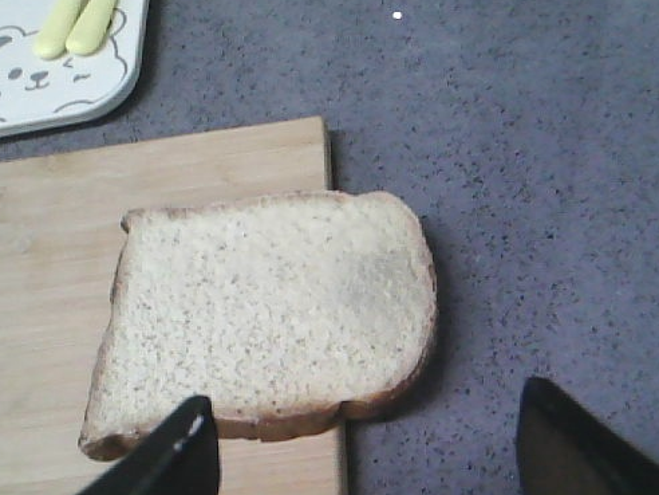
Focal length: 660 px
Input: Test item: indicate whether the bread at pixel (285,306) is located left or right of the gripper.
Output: left
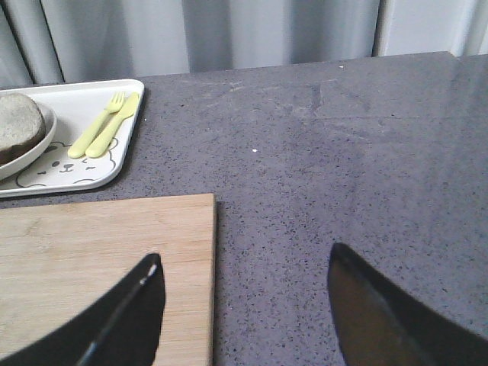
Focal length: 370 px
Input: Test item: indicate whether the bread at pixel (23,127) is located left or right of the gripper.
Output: left
